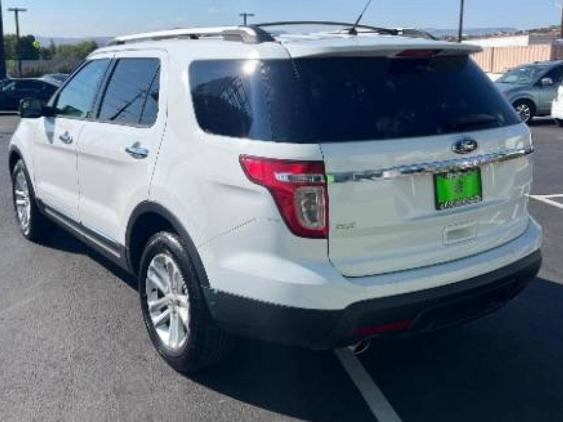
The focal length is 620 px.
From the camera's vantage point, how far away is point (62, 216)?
4.75 metres

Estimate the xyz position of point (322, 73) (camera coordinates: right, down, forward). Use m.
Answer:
(0.19, -0.63, 2.82)

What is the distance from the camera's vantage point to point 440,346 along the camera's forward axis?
3861 mm

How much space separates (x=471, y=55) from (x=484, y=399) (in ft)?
5.86

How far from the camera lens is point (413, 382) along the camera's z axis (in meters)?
3.45

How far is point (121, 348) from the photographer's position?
3747 mm

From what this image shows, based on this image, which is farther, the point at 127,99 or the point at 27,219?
the point at 27,219

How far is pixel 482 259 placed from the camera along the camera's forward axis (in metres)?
3.17

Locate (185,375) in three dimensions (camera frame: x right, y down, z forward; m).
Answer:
(-0.53, 0.90, 3.44)

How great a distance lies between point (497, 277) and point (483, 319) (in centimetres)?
116

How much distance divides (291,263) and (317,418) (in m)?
0.88

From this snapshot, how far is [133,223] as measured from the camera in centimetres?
359

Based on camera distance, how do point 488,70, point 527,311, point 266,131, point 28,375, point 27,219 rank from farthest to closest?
point 488,70 → point 27,219 → point 527,311 → point 28,375 → point 266,131

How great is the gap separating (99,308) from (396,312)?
2313 mm

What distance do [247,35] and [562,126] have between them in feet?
46.8

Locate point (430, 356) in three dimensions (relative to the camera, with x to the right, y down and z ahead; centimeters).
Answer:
(86, 84, 374)

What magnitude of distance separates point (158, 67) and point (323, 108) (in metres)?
1.24

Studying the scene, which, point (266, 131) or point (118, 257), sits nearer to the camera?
point (266, 131)

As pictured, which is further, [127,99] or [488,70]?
[488,70]

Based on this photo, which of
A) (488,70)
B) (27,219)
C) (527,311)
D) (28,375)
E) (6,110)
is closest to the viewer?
(28,375)

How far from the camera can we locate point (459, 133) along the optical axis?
303 cm

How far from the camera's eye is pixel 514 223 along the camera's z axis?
3.42 meters

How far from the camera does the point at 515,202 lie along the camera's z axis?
11.1 feet
